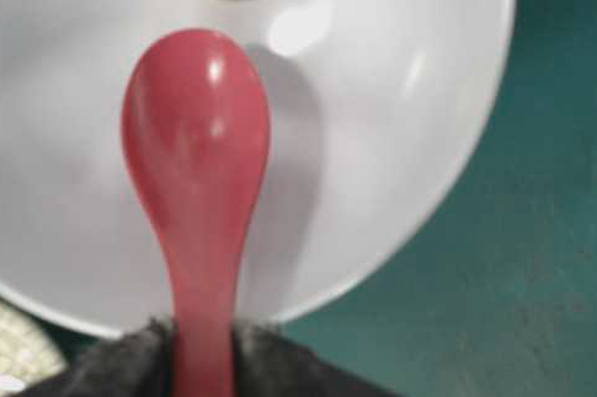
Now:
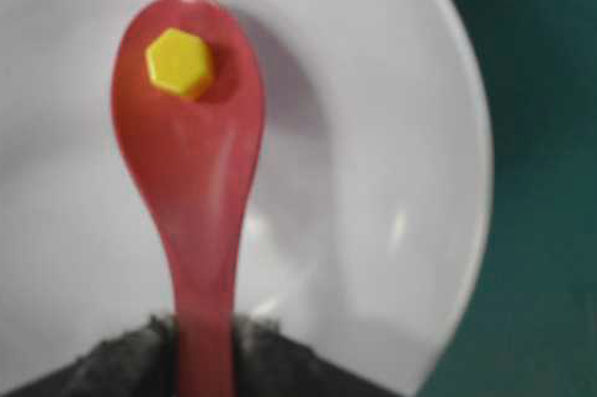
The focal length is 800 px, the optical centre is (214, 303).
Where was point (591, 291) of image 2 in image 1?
[589, 134]
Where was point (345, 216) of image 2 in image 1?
[358, 46]
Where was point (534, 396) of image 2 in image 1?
[525, 234]
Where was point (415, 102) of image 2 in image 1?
out of view
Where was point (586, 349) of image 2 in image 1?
[578, 191]
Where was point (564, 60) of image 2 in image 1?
out of view
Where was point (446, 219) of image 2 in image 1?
[461, 42]
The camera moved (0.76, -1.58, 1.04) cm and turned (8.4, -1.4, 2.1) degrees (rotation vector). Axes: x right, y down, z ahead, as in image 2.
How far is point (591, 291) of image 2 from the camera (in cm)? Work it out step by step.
Same point in image 1: (589, 134)
Lens distortion: small
Corrected for the turn = (589, 134) rotated by (-8.4, 1.4, -2.1) degrees = (601, 239)
Shift in y = 239 - 291 = -52 px
Pixels from centre = 239 - 303 = -64 px
Depth = (focal length * move down - pixels from centre * move ahead) / shift = (800 * (-1.58) - (-64) * 1.04) / (-52) = (-1264 - (-66.56)) / (-52) = -1197.44 / (-52) = 23.0 cm
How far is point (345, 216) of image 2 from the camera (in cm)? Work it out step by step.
Same point in image 1: (358, 46)
Lens distortion: small
Corrected for the turn = (358, 46) rotated by (-8.4, 1.4, -2.1) degrees = (366, 164)
Shift in y = 164 - 216 = -52 px
Pixels from centre = 164 - 303 = -139 px
Depth = (focal length * move down - pixels from centre * move ahead) / shift = (800 * (-1.58) - (-139) * 1.04) / (-52) = (-1264 - (-144.56)) / (-52) = -1119.44 / (-52) = 21.5 cm
